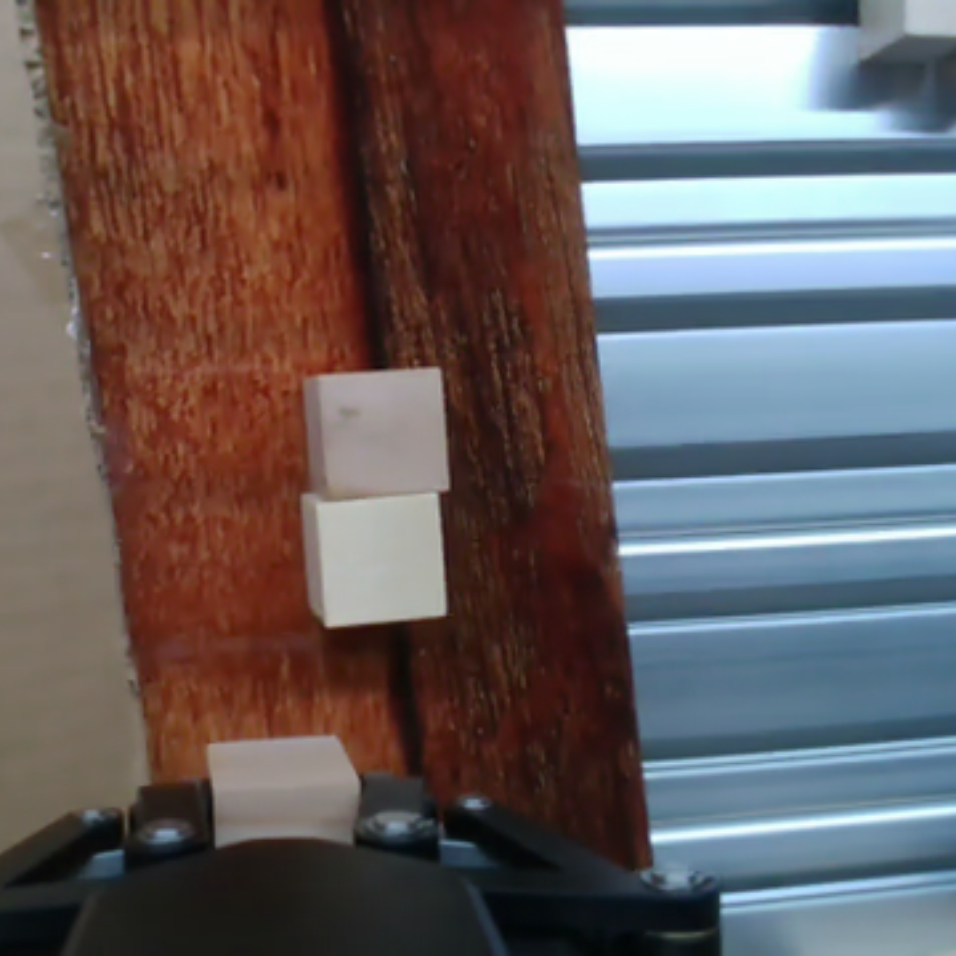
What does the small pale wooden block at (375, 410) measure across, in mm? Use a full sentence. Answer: The span of the small pale wooden block at (375, 410) from edge to edge is 32 mm.
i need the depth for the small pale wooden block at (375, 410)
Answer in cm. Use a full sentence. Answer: The range from the camera to the small pale wooden block at (375, 410) is 28.2 cm.
